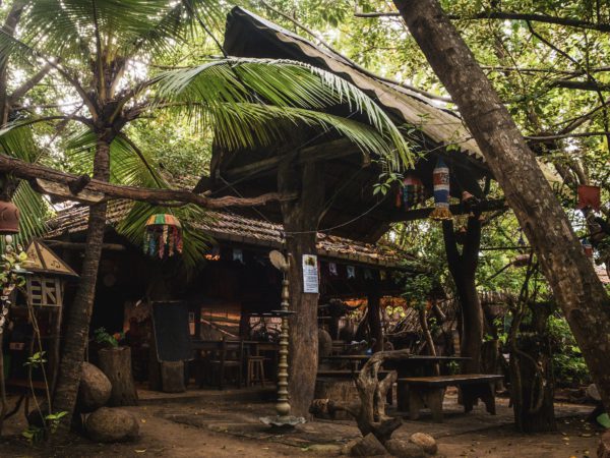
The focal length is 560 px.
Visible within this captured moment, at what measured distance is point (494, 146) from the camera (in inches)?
119

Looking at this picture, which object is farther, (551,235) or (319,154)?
(319,154)

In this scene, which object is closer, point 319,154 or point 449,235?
point 319,154

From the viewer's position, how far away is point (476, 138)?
315cm

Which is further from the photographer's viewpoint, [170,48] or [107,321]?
[107,321]

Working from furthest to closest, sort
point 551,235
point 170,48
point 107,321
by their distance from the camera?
point 107,321 > point 170,48 > point 551,235

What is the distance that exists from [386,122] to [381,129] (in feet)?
1.32

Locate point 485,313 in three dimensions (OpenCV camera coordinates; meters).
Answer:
(4.70, 2.21, 14.59)

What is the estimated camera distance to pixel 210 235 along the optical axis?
8.54 m

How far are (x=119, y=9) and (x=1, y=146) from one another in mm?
1834

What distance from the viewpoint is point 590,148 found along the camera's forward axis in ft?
19.1

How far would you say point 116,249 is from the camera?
8.80 m

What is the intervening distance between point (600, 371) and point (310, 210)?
497 centimetres

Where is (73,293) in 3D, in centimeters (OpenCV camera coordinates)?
(-428, 119, 1037)

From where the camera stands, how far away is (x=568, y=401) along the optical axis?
34.4 feet

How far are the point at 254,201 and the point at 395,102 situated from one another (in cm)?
222

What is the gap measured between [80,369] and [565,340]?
970cm

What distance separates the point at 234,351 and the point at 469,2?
761 centimetres

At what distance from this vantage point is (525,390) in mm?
6555

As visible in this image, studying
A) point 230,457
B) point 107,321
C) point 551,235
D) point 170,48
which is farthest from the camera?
point 107,321

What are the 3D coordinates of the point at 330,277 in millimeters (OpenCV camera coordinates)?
(615, 1146, 13305)

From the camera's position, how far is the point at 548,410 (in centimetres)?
664

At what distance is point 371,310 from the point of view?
13094mm
